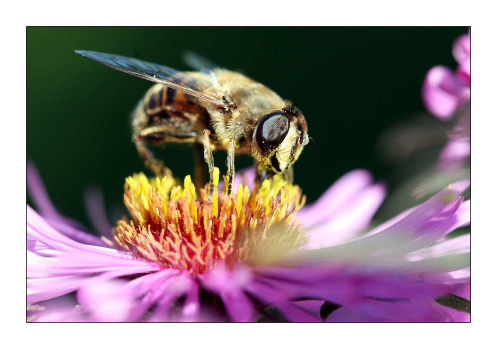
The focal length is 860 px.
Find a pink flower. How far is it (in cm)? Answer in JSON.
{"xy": [257, 257], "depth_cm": 5.2}
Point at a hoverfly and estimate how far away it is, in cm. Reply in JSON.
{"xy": [212, 116], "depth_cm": 5.4}
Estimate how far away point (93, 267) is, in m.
0.050
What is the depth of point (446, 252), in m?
0.054
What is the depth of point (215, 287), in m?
0.048
